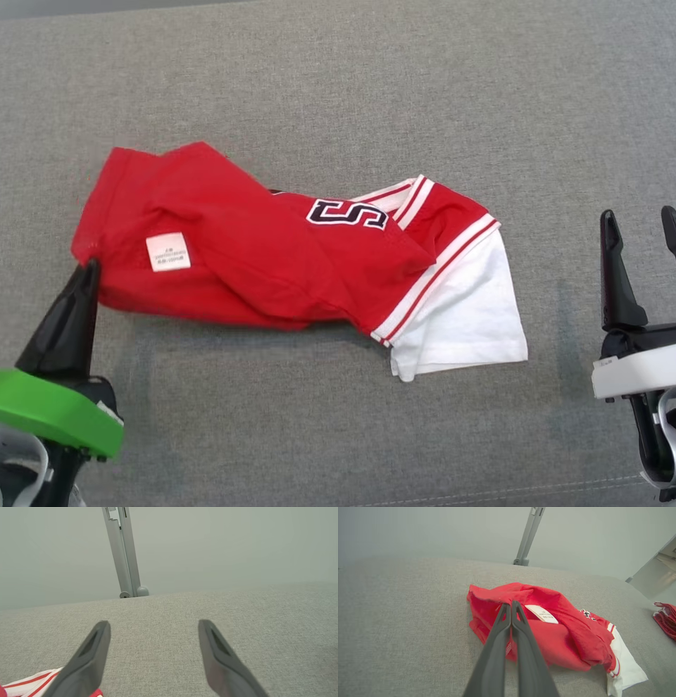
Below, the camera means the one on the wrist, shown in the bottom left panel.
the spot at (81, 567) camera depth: 26.9 inches.
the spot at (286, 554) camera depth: 27.4 inches.
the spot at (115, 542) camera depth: 25.9 inches.
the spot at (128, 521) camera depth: 25.1 inches.
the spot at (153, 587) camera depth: 29.3 inches.
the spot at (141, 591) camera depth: 29.3 inches.
